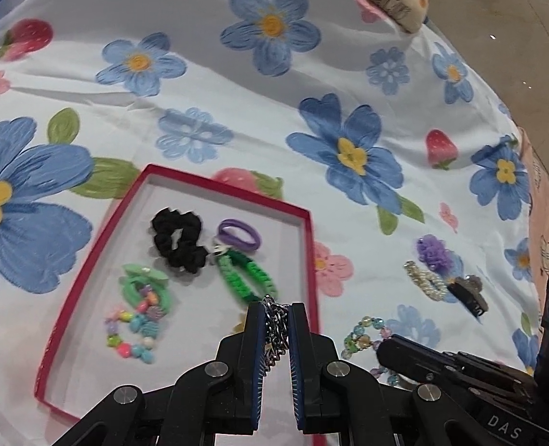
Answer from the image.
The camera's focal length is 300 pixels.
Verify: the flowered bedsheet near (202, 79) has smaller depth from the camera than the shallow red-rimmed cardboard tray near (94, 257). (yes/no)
No.
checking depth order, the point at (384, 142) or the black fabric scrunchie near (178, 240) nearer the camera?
black fabric scrunchie near (178, 240)
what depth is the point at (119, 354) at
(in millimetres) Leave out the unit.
197
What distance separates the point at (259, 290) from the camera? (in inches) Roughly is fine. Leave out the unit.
11
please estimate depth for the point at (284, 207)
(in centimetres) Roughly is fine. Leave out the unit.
38
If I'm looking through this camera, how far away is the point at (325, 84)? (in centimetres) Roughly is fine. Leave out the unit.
52
